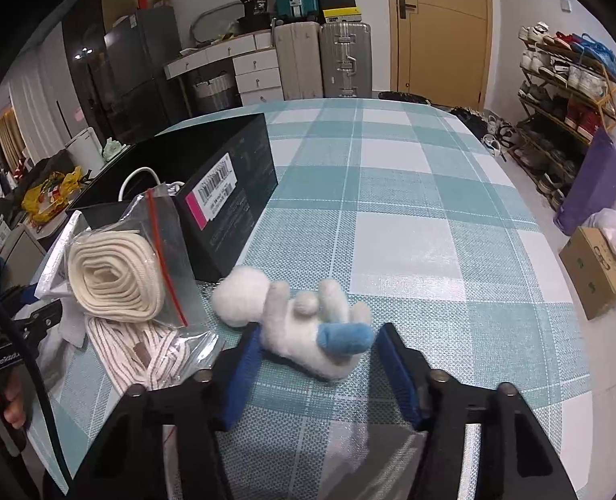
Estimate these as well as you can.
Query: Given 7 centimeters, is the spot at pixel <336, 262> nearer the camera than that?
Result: No
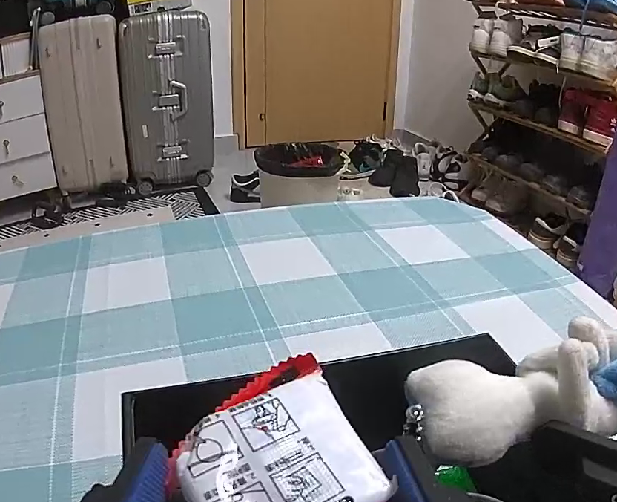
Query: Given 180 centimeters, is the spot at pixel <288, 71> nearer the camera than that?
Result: No
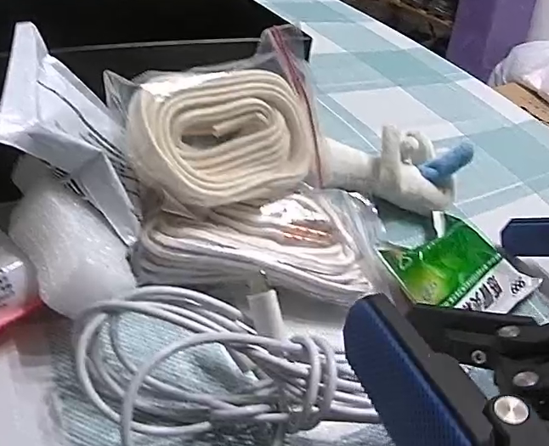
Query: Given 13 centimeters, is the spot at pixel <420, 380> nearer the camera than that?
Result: Yes
